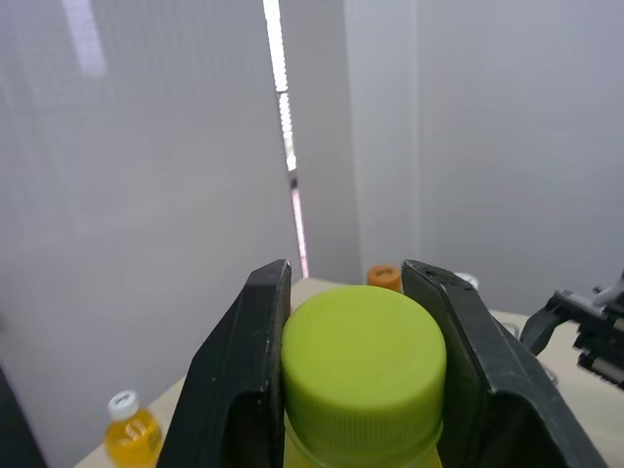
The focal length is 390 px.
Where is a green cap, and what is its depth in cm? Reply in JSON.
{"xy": [365, 351], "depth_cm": 6.8}
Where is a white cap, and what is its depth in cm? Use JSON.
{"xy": [124, 404], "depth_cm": 43.1}
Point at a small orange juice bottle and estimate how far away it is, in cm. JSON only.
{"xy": [133, 439], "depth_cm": 42.7}
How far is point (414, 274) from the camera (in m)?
0.088
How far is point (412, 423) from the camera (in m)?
0.063
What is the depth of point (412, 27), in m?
1.026
